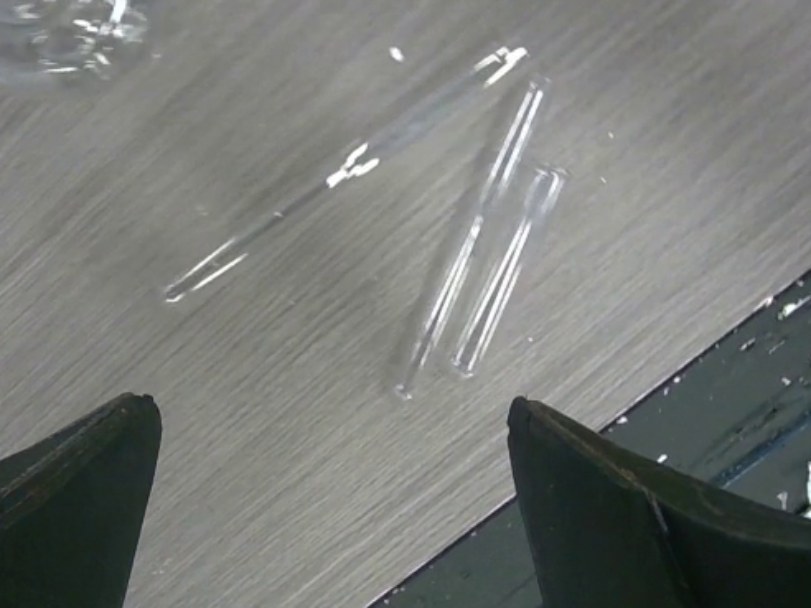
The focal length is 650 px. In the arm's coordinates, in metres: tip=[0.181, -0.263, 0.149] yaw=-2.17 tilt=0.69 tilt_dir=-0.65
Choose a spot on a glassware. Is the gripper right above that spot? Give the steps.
Glassware: at (27, 7)
Spot straight below the gripper: (322, 313)
Error right in the picture ≈ -0.091 m
Error up in the picture ≈ 0.106 m
Picture right, in the arm's axes = (cos(yaw), sin(yaw)) = (cos(-2.17), sin(-2.17)) = (-0.564, -0.826)
Picture up, in the arm's axes = (-sin(yaw), cos(yaw)) = (0.826, -0.564)
Move = error right × picture right + error up × picture up = -0.091 × (-0.564, -0.826) + 0.106 × (0.826, -0.564) = (0.139, 0.015) m
Goal = tip + move = (0.181, -0.263) + (0.139, 0.015) = (0.320, -0.248) m
Length of the move = √(0.139² + 0.015²) = 0.140 m
Lined up (within 0.02 m)? 0.140 ≥ 0.02, so no
